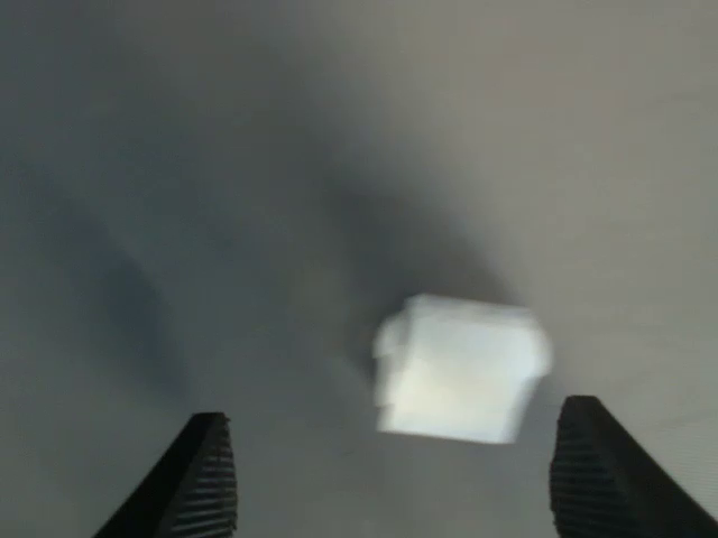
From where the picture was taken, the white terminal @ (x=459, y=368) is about thirteen centimetres away.
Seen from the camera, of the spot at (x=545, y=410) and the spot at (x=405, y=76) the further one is the spot at (x=545, y=410).
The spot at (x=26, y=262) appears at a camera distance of thirteen centimetres.
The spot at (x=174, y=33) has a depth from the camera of eleven centimetres.
